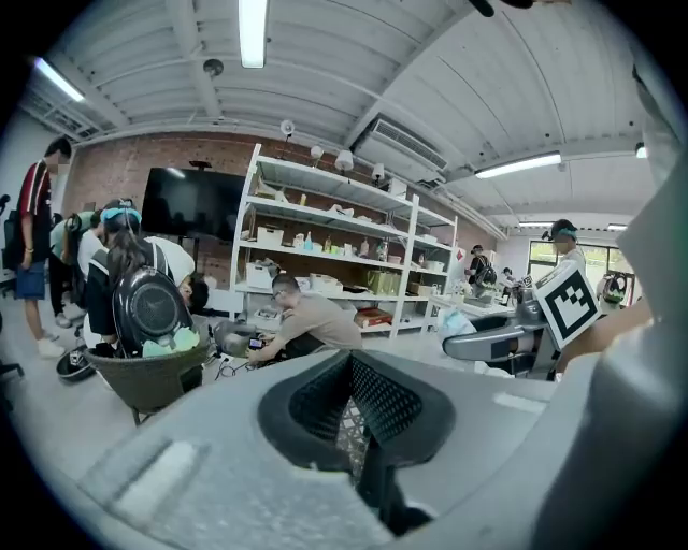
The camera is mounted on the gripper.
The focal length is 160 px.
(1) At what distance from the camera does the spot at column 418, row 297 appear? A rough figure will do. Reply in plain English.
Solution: The depth at the spot at column 418, row 297 is 2.2 m.
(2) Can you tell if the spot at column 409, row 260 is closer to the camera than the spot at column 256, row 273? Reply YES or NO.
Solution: NO
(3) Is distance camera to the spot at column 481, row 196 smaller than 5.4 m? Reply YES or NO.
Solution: YES
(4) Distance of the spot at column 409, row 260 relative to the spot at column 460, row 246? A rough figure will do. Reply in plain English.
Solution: As the crow flies, the spot at column 460, row 246 to the spot at column 409, row 260 is 2.4 m.
